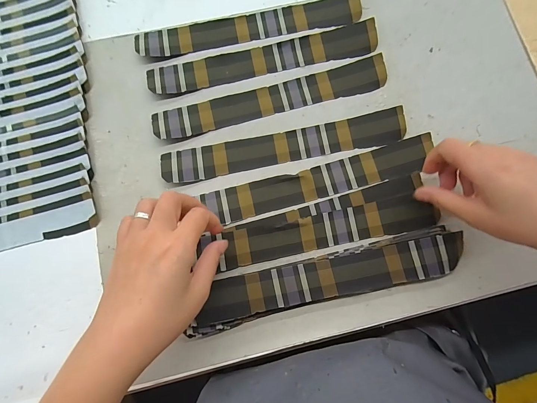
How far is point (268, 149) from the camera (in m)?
0.29
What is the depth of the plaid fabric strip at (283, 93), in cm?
30.9
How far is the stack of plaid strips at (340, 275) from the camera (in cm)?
26.9
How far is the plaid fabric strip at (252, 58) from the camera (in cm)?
31.5
